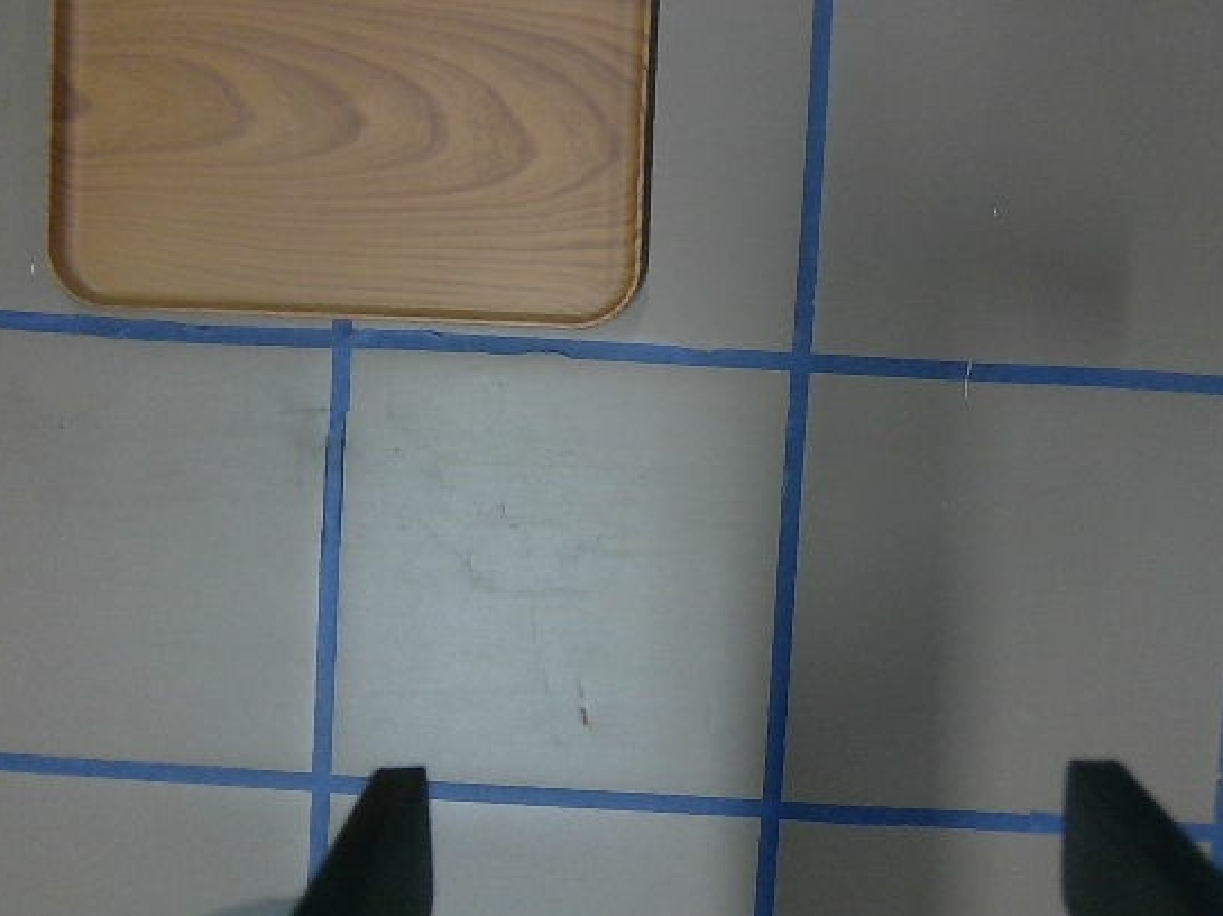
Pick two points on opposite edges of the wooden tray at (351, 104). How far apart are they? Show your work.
True size ≈ 31.0 cm
Opposite edges: (52, 90), (648, 111)
Size in pixels = sqrt((648 - 52)^2 + (111 - 90)^2) = 596 px
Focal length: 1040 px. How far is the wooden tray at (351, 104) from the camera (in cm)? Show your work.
Distance = focal length * true size / size in pixels = 1040 * 31.0 / 596 = 54.1 cm
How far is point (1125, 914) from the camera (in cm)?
12.7
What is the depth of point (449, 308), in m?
0.54
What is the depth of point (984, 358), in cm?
54.1
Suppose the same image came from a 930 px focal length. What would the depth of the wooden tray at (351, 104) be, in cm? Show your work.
Distance = focal length * true size / size in pixels = 930 * 31.0 / 596 = 48.4 cm
